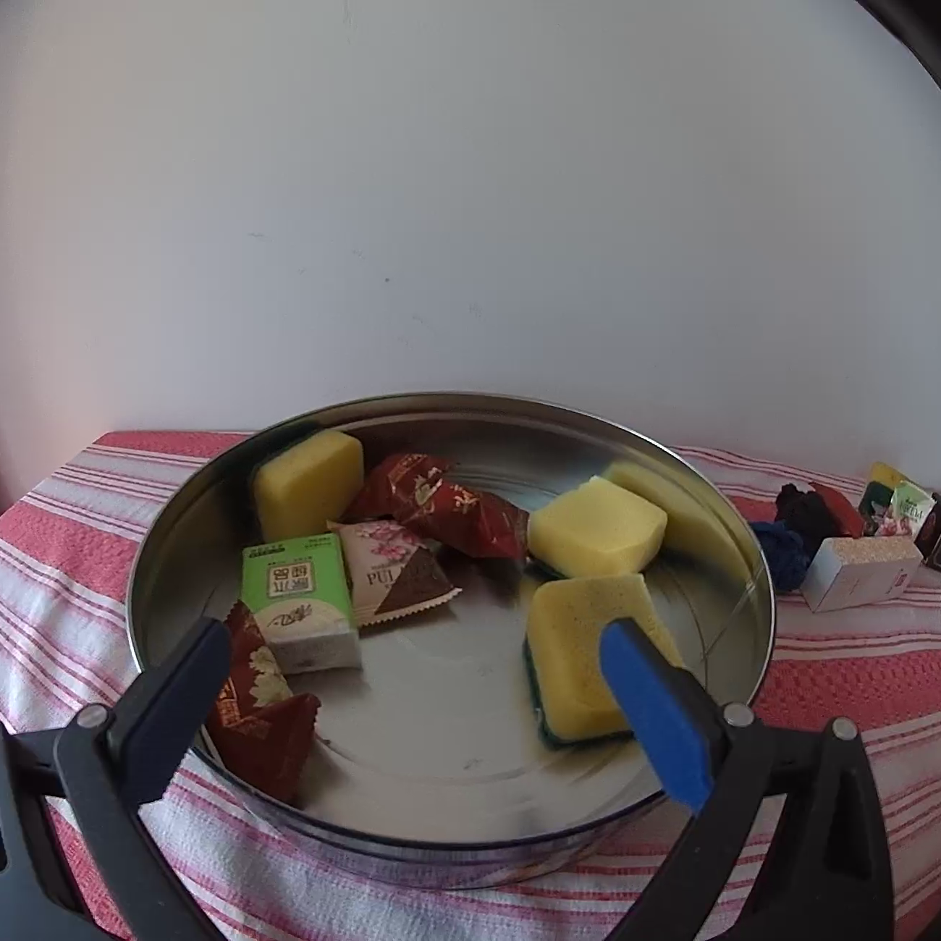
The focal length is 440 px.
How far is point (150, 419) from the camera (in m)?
0.435
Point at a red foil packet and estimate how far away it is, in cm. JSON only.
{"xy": [409, 488], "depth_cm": 24.9}
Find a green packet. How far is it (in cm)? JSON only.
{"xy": [296, 593], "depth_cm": 18.4}
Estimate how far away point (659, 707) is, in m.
0.074
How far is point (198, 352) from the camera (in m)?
0.383
